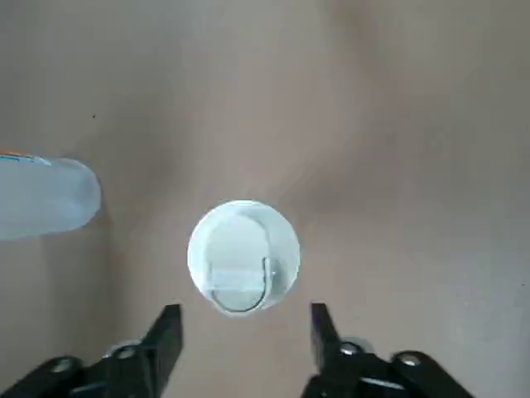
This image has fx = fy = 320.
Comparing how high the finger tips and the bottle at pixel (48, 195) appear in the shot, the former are lower.
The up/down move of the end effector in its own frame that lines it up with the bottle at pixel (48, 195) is 4.1 cm up.
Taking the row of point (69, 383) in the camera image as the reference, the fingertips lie above it.
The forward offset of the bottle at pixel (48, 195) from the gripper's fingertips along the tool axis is 16.1 cm.
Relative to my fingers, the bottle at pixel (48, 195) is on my left.
